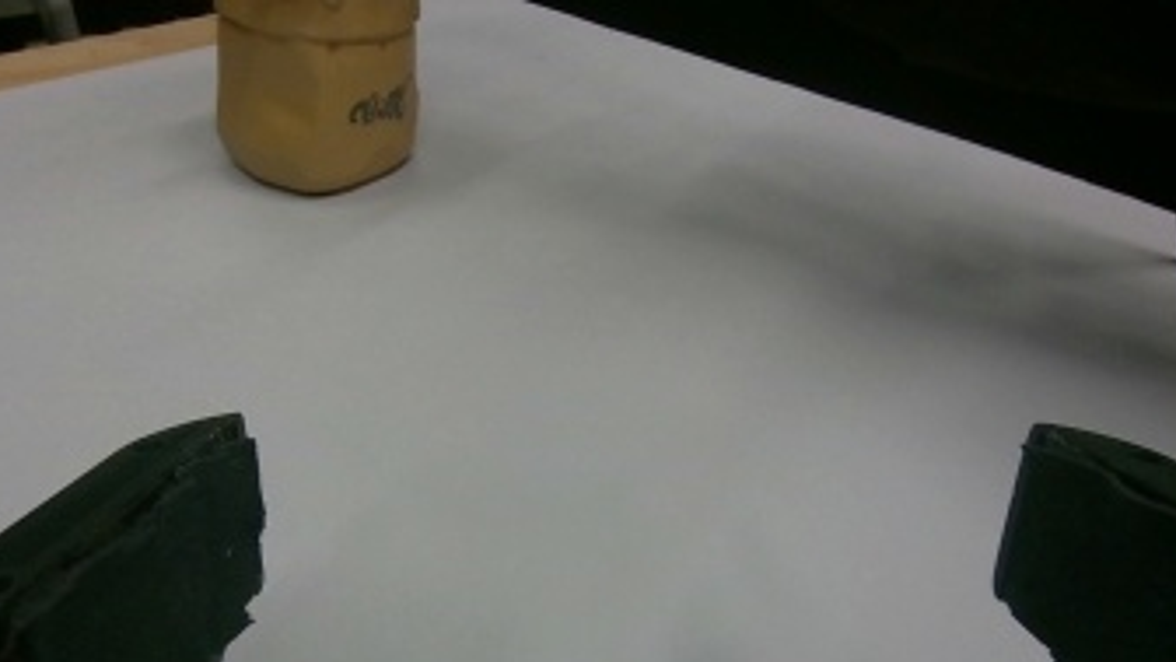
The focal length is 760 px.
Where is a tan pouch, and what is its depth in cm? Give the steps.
Pixel: (316, 57)
Endpoints: (218, 96), (418, 96)
Size in pixels = 418 - 218 = 200 px
Real size ≈ 7.8 cm
Distance = focal length · real size / size in pixels = 760 · 7.8 / 200 = 29.6 cm
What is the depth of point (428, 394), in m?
0.230
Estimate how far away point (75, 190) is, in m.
0.287
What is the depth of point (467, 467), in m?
0.209
